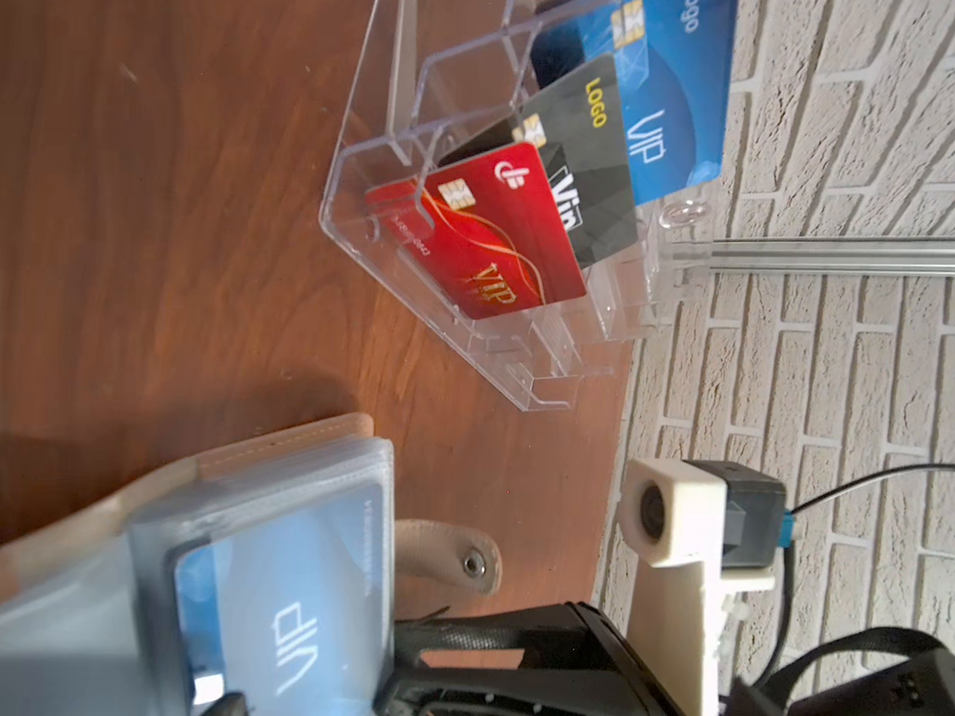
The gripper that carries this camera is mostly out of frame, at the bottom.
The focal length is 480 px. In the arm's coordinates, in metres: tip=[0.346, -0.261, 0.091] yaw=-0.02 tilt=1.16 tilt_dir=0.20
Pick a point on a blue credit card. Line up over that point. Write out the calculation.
Blue credit card: pixel (290, 630)
Going straight down, the gripper lands at: (295, 633)
Offset right in the image ≈ -0.002 m
Offset up in the image ≈ 0.002 m
Image right, in the arm's axes = (cos(yaw), sin(yaw)) = (cos(-0.02), sin(-0.02)) = (1.000, -0.020)
Image up, in the arm's axes = (-sin(yaw), cos(yaw)) = (0.020, 1.000)
Move = offset right · image right + offset up · image up = -0.002 · (1.000, -0.020) + 0.002 · (0.020, 1.000) = (-0.002, 0.002) m
Goal = tip + move = (0.346, -0.261) + (-0.002, 0.002) = (0.344, -0.259) m
Length of the move = √((-0.002)² + 0.002²) = 0.003 m
Lined up already (within 0.02 m)? 0.003 < 0.02, so yes
